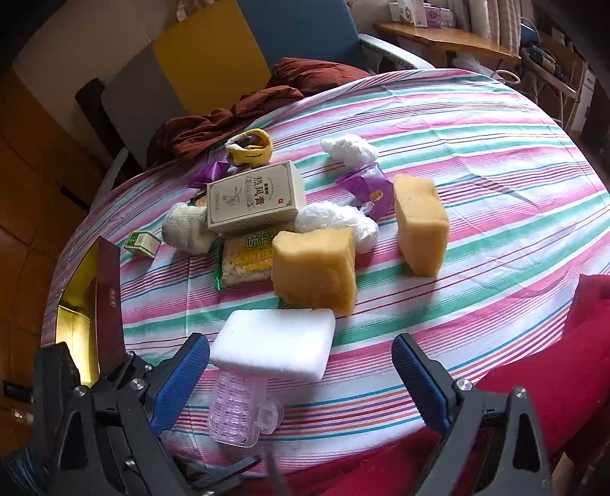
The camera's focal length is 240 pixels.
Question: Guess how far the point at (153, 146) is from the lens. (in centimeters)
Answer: It's about 39.3 cm away.

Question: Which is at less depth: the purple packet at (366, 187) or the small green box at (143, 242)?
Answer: the purple packet

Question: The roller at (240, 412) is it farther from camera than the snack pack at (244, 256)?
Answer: no

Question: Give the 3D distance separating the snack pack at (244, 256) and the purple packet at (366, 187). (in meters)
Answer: Around 0.141 m, point to point.

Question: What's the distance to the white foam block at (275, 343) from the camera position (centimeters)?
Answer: Roughly 16.4 cm from the viewpoint.

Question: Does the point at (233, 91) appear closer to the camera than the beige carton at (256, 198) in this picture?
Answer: no

